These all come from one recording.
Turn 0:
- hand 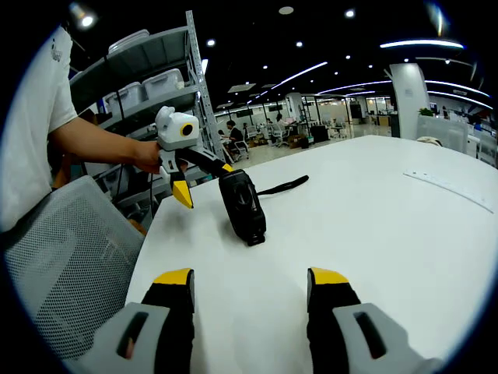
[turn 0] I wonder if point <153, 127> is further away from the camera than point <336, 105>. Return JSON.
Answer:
{"value": false}
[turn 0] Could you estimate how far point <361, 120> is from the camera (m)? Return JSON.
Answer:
{"value_m": 4.75}
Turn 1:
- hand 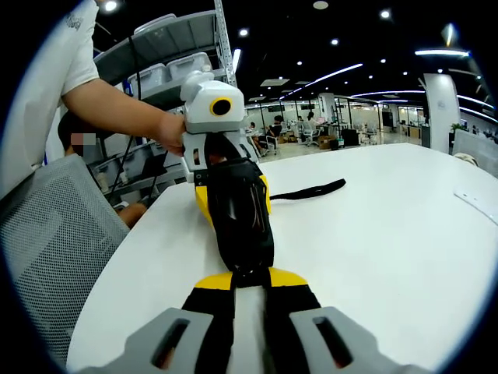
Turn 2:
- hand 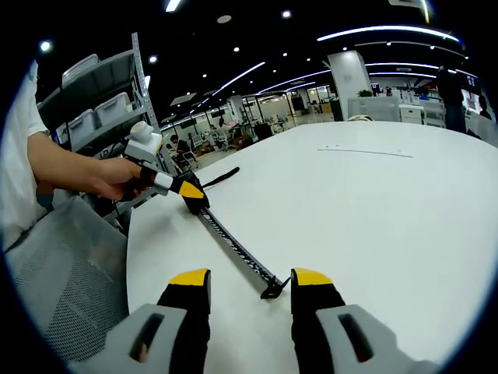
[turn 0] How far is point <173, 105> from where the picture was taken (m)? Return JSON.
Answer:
{"value_m": 1.00}
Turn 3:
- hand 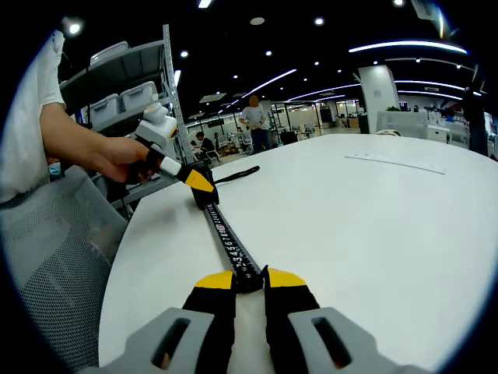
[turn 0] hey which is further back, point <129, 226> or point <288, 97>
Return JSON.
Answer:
{"value": "point <288, 97>"}
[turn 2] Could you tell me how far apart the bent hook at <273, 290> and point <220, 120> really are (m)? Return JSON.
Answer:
{"value_m": 5.92}
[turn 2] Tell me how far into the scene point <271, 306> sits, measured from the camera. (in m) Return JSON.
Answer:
{"value_m": 0.12}
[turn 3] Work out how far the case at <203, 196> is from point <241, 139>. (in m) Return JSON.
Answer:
{"value_m": 5.52}
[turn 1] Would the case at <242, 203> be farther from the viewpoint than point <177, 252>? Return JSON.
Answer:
{"value": false}
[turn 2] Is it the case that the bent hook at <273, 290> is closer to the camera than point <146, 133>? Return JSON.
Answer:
{"value": true}
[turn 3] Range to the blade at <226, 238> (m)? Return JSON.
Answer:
{"value_m": 0.17}
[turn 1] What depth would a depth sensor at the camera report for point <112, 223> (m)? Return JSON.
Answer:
{"value_m": 0.21}
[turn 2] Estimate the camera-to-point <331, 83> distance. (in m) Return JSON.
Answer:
{"value_m": 4.38}
